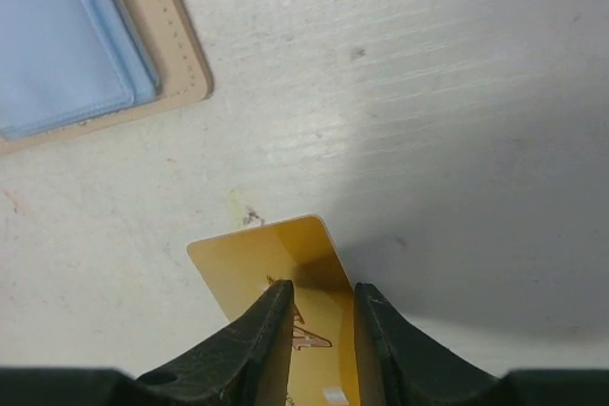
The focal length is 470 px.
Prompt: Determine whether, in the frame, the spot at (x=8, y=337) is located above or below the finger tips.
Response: Below.

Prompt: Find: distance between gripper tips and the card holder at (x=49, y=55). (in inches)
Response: 4.0 inches.

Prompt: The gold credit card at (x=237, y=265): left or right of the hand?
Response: Left.

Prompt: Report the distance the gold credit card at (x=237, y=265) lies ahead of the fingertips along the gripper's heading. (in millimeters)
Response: 12 millimeters.

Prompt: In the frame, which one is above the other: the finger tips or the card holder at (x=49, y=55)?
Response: The card holder at (x=49, y=55).

